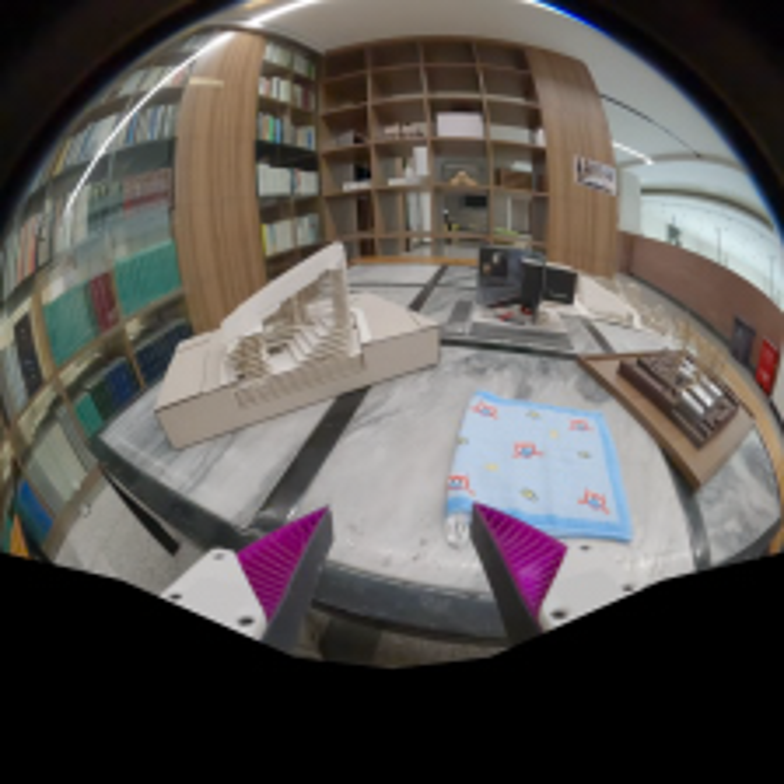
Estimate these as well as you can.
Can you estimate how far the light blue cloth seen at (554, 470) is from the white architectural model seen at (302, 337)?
18.2 inches

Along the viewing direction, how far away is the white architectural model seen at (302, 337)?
20.9 inches

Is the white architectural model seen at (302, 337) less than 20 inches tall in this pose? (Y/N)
Y

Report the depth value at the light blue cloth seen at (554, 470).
14.2 inches

